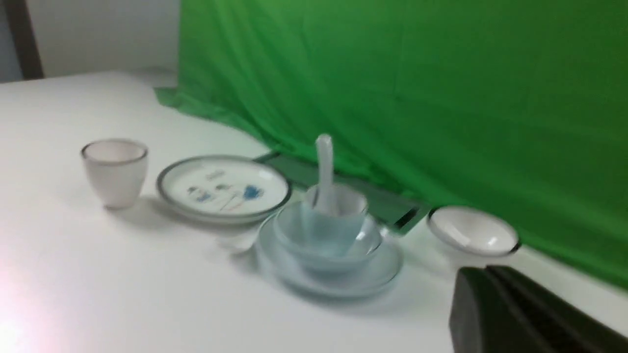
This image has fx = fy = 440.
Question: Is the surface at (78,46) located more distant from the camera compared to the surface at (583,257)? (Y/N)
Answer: Y

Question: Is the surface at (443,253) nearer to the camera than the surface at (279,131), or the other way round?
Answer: the surface at (443,253)

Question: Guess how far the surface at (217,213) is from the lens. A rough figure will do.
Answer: 0.59 m

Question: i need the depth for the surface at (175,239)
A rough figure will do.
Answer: 0.54 m

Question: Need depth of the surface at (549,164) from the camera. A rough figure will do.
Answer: 0.60 m

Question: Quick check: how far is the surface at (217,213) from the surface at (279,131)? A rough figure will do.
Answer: 0.29 m

